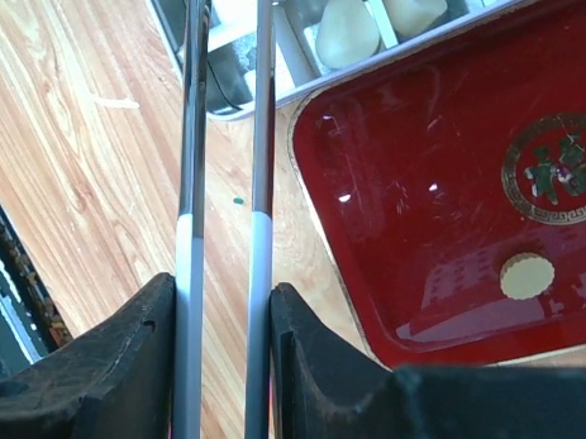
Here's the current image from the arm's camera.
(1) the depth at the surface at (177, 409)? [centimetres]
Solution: 12.2
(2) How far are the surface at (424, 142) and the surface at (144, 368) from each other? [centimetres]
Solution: 22.0
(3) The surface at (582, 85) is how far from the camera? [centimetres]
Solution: 26.6
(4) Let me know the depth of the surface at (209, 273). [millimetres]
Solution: 331
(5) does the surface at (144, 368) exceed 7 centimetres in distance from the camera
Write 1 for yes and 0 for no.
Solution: 1
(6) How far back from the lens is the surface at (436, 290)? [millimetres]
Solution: 304
